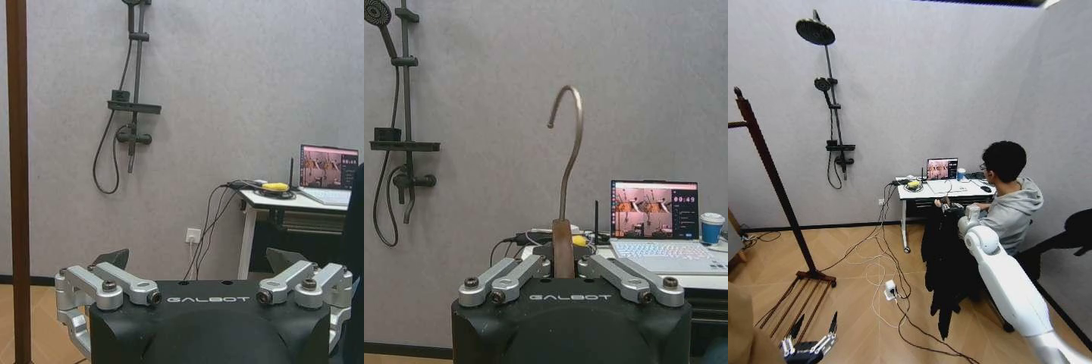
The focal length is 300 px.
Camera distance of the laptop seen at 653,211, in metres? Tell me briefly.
The camera is separated from the laptop seen at 653,211 by 1.16 meters.

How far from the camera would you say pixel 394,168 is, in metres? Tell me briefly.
Along the camera's viewing axis, pixel 394,168 is 1.41 meters out.

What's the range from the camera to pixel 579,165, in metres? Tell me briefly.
From the viewpoint of this photo, pixel 579,165 is 1.30 meters away.

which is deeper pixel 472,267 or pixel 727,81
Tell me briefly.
Of pixel 472,267 and pixel 727,81, the more distant from the viewpoint is pixel 472,267.

